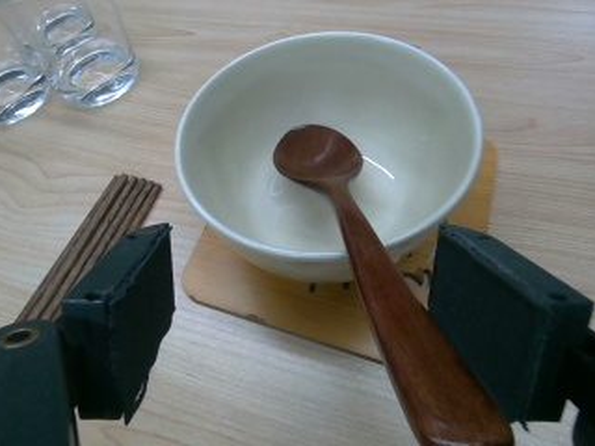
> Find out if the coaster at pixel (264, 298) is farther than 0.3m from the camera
No
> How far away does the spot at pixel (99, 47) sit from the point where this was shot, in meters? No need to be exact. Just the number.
0.26
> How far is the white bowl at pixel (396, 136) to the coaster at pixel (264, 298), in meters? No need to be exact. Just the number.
0.10
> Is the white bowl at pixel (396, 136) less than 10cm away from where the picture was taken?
No
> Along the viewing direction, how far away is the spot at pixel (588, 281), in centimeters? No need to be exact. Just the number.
19
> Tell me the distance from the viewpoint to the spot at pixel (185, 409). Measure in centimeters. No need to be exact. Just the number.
18
